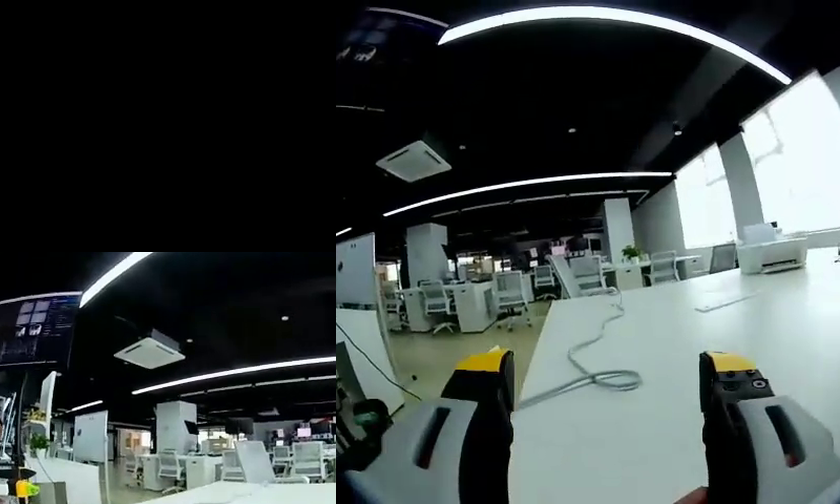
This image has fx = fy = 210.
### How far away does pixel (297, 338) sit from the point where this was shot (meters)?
The camera is 3.11 metres from pixel (297, 338).

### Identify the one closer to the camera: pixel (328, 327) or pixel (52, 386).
Pixel (328, 327) is closer to the camera.

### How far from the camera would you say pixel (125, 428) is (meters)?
5.21 metres, roughly.

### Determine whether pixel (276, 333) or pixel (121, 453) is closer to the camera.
Pixel (276, 333), it seems.

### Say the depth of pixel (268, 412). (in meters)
Maybe 4.80 metres.

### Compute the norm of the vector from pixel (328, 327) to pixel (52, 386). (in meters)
I'd say 4.45 metres.

